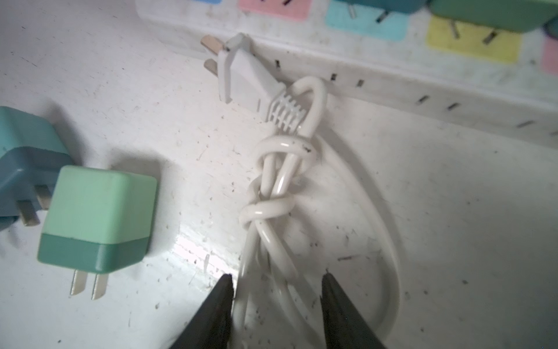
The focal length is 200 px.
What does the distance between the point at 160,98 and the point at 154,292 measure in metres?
0.109

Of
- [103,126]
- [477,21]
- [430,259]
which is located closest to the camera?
[477,21]

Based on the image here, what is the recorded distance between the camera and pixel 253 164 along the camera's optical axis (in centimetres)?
11.3

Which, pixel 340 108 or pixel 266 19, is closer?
pixel 266 19

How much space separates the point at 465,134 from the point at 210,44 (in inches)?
5.45

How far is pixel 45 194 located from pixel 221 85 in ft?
0.409

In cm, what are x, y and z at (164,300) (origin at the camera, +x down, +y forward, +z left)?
(6.8, 11.1, 6.4)

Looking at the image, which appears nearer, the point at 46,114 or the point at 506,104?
the point at 506,104

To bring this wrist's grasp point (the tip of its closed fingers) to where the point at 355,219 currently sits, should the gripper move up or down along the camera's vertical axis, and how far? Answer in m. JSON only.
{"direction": "up", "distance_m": 0.026}

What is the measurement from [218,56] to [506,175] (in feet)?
0.491

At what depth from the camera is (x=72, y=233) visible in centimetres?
9.3

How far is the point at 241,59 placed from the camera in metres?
0.085

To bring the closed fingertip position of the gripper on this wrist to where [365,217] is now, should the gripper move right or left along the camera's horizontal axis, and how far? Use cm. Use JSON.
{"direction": "right", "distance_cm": 4.7}

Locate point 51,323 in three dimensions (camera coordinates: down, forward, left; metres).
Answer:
(0.085, 0.117, 0.136)

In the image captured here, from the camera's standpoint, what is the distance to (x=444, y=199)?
0.329 ft

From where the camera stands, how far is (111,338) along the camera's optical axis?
0.367 feet

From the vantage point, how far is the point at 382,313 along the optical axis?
9.8 centimetres

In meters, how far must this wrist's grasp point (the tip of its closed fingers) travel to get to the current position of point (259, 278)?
0.016

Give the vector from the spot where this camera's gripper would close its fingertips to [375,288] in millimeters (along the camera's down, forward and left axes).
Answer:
(5, 5, -50)

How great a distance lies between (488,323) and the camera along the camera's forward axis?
92 millimetres

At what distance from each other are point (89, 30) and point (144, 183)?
121 mm

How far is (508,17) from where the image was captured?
7.2 centimetres

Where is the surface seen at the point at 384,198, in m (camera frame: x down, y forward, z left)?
(0.013, 0.103, -0.056)

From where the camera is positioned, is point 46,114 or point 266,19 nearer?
point 266,19

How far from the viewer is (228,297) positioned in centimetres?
8.4

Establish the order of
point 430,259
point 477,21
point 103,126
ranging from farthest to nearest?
point 103,126 > point 430,259 > point 477,21

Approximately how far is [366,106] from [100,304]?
0.187 m
